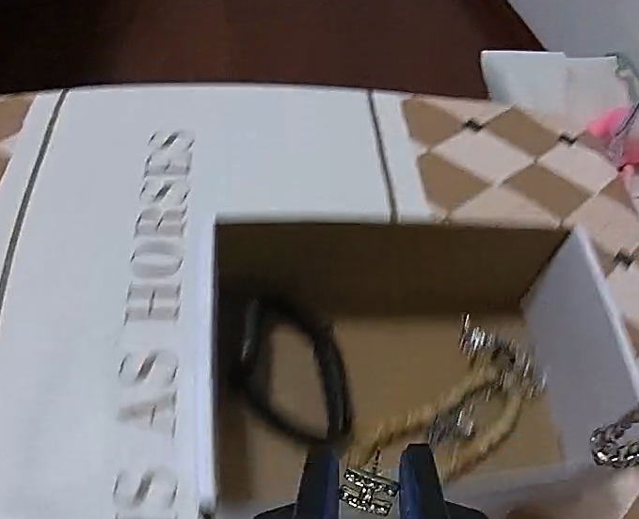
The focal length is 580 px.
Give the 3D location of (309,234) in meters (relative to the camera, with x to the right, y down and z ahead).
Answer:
(-0.005, -0.011, 0.250)

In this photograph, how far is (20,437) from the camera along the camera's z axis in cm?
23.6

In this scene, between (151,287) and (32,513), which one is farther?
(151,287)

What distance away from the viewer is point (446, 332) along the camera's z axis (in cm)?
29.9

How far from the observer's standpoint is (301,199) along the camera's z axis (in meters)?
0.345

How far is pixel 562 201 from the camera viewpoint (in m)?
0.379

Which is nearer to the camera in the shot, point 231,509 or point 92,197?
point 231,509

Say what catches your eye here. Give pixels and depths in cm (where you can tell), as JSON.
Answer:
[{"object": "gold pendant", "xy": [368, 491], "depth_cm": 12.6}, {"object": "black band", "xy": [291, 373]}, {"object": "open cardboard box", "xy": [587, 322], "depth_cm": 25.1}, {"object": "gold chain", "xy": [455, 425]}]

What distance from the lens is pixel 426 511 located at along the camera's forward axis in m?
0.093

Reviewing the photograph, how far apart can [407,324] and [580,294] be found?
9.1 centimetres

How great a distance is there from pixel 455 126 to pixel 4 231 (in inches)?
12.35

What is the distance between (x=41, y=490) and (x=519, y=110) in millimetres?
422

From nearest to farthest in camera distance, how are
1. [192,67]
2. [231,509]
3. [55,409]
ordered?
[231,509] → [55,409] → [192,67]

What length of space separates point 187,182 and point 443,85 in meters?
1.011

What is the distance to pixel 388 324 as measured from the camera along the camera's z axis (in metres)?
0.297

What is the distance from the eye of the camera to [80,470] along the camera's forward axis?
23.2 cm

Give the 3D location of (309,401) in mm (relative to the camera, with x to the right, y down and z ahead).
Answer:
(-5, 66, 266)

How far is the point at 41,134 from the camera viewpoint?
0.354 meters
